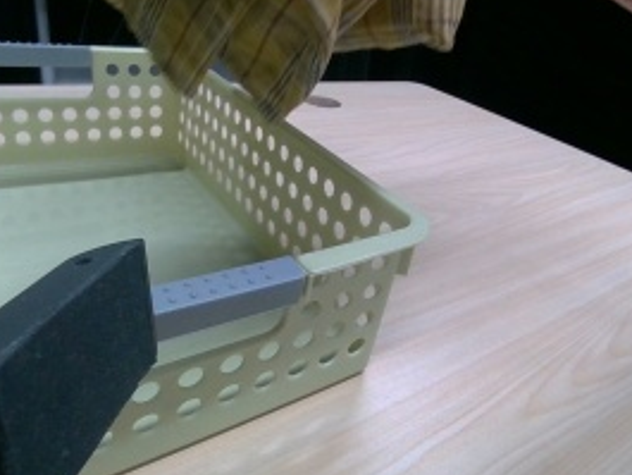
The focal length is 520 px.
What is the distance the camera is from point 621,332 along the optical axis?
0.300m

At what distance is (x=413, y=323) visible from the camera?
287 millimetres

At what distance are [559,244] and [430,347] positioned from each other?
18.4 centimetres

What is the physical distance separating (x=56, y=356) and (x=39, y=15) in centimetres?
226.0

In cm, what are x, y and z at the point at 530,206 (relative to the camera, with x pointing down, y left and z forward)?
(-2.8, -19.2, 44.8)

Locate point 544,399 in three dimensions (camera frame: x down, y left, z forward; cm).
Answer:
(7.9, -11.2, 24.7)

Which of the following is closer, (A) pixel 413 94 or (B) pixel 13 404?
(B) pixel 13 404

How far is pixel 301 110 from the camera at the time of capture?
600 millimetres

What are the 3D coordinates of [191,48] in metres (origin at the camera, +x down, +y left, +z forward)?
(-0.069, 0.045, 0.191)

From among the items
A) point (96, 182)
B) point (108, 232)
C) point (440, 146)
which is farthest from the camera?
point (440, 146)

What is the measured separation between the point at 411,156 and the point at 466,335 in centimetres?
27.3

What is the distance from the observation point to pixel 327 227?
26.3 centimetres

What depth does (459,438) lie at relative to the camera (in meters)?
0.222

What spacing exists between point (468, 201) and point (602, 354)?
18.9 cm

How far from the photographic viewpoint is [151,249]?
1.052 ft

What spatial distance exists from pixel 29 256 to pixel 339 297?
0.187m

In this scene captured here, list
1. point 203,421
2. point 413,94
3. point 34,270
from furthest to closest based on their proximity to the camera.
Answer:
1. point 413,94
2. point 34,270
3. point 203,421

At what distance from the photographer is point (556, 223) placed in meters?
0.425

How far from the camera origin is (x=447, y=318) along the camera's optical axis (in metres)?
0.295

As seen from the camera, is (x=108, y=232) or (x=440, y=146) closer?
(x=108, y=232)

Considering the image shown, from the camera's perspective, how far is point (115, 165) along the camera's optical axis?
0.407 m

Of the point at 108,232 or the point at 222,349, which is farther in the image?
the point at 108,232
